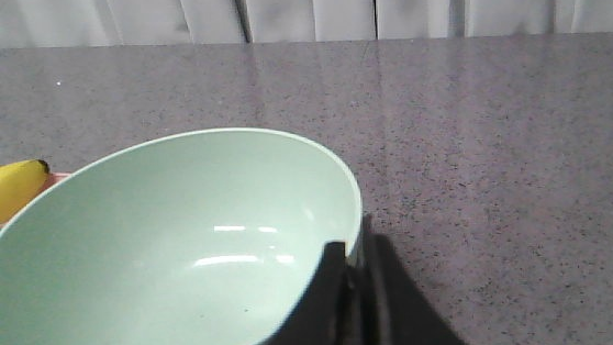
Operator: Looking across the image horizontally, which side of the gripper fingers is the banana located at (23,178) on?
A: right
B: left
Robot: B: left
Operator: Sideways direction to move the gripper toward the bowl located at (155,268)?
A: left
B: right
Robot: A: left
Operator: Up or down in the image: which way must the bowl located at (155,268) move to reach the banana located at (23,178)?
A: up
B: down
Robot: A: up
